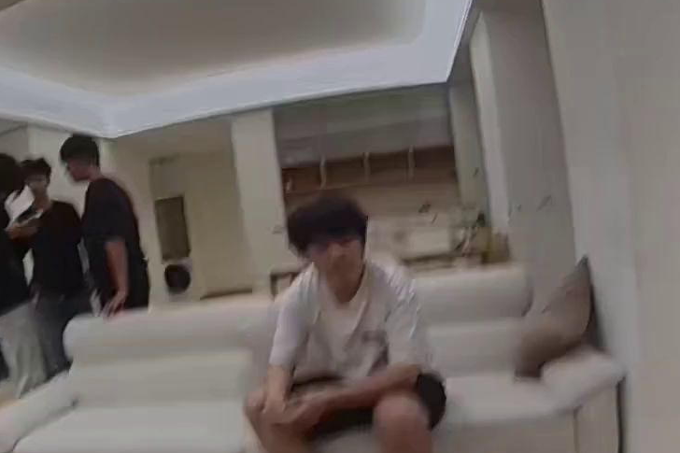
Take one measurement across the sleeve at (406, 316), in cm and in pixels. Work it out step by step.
Physical span ~ 27.1 cm
Edge pixels: (403, 272), (410, 365)
Apparent span = sqrt((410 - 403)**2 + (365 - 272)**2) = 93 px
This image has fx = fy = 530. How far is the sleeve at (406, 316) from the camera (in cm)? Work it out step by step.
Distance from the camera = focal length * physical span / apparent span = 530 * 27.1 / 93 = 154.4 cm
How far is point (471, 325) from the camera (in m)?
2.30
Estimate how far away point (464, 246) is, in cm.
386.8
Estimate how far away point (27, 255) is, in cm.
247.4
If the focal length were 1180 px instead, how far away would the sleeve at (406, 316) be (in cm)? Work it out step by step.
Distance from the camera = focal length * physical span / apparent span = 1180 * 27.1 / 93 = 343.8 cm
